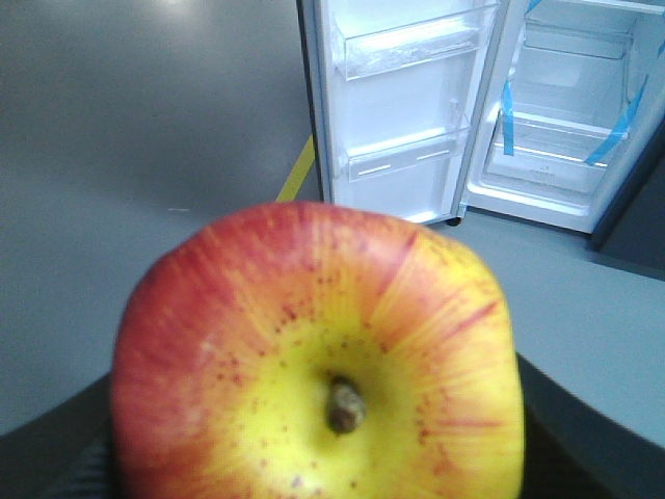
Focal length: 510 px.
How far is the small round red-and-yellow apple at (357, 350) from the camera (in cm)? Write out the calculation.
Real span ≈ 6.5 cm
Edges: (115, 350), (513, 350)
Apparent span = 513 - 115 = 398 px
Distance = focal length × real span / apparent span = 510 × 6.5 / 398 = 8.3 cm
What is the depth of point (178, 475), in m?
0.078
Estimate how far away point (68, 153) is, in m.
1.784
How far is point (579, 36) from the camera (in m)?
1.427
